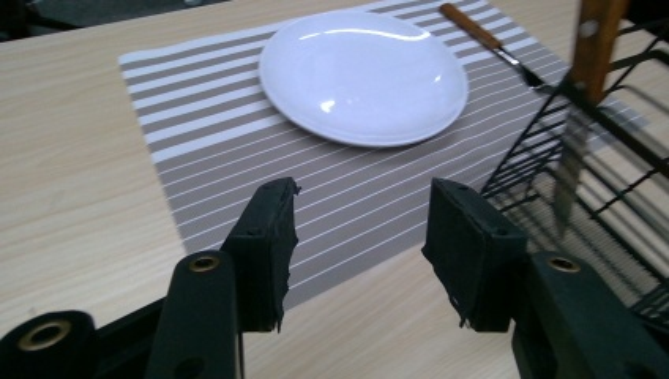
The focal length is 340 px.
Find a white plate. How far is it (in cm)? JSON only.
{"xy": [363, 78], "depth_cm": 34.4}
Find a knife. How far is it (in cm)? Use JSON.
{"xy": [530, 75], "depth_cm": 37.2}
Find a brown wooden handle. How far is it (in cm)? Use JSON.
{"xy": [482, 35], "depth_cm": 39.8}
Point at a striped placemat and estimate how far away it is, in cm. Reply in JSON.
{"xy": [224, 142], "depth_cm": 28.9}
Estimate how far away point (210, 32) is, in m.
0.38
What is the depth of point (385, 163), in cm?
28.9
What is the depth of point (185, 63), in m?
0.34
